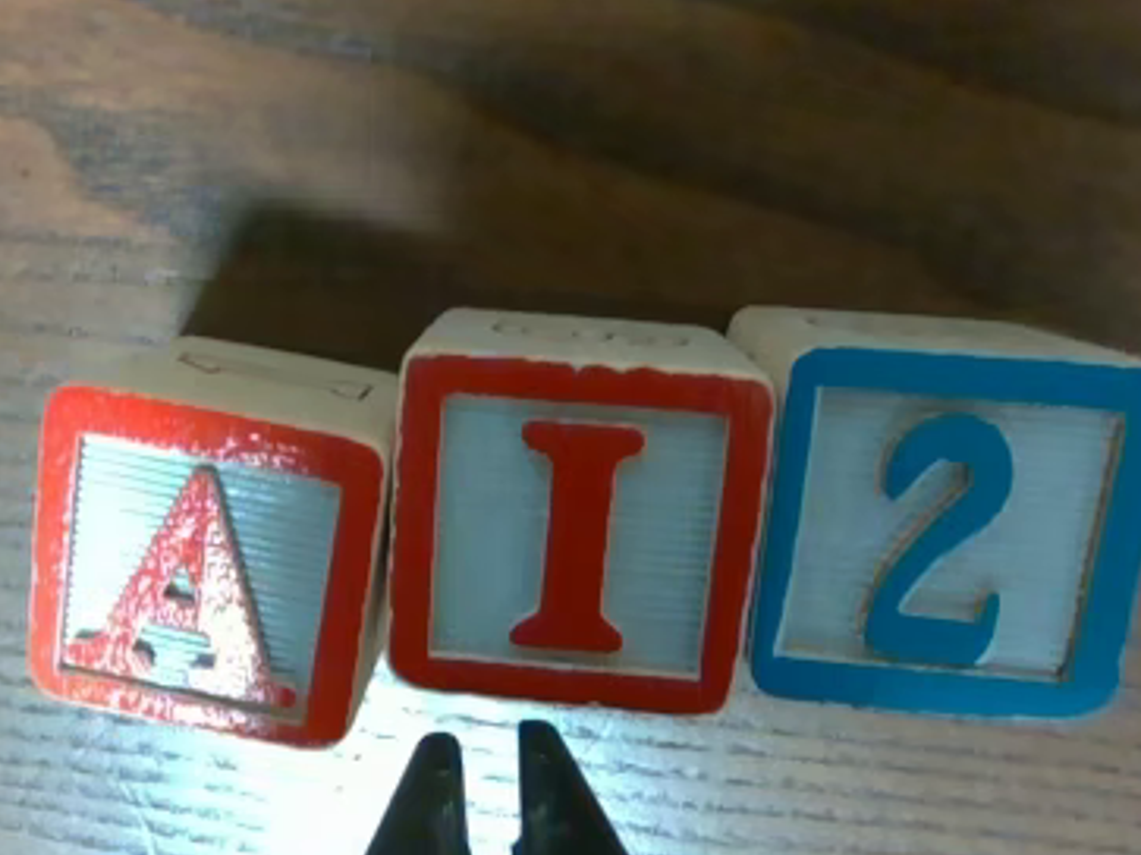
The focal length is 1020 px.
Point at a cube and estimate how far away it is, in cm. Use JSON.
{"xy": [215, 451], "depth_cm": 8.4}
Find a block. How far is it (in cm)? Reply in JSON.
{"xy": [969, 460], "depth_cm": 7.9}
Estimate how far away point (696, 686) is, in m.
0.085
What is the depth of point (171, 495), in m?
0.085
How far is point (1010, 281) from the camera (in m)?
0.104
